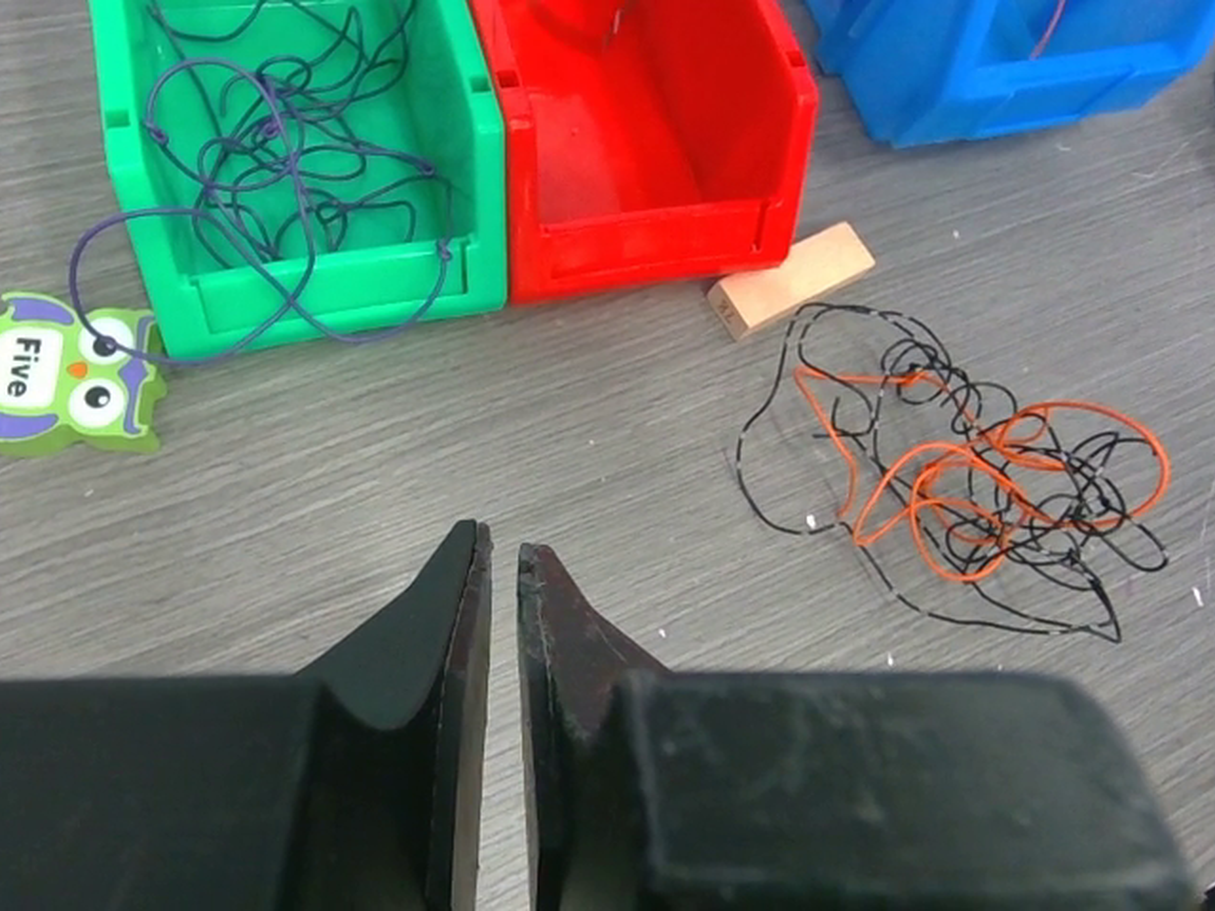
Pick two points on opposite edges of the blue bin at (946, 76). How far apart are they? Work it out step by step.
True span: about 15.8 cm
Opposite edges: (832, 74), (1183, 74)
Span in pixels = 1183 - 832 = 351 px
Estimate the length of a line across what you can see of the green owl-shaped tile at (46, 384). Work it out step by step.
True span: about 5.3 cm
Opposite edges: (39, 454), (56, 301)
Span in pixels = sqrt((56 - 39)^2 + (454 - 301)^2) = 154 px
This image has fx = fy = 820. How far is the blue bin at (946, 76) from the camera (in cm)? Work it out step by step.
Depth = focal length * true span / span in pixels = 820 * 15.8 / 351 = 36.9 cm
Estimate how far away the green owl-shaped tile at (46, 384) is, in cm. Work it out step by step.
Depth = focal length * true span / span in pixels = 820 * 5.3 / 154 = 28.2 cm
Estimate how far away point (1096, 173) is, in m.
0.42
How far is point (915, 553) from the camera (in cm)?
33.9
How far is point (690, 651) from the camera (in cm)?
30.9
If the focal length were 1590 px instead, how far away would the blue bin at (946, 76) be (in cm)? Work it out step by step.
Depth = focal length * true span / span in pixels = 1590 * 15.8 / 351 = 71.6 cm
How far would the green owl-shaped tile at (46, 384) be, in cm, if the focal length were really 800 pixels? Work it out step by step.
Depth = focal length * true span / span in pixels = 800 * 5.3 / 154 = 27.5 cm
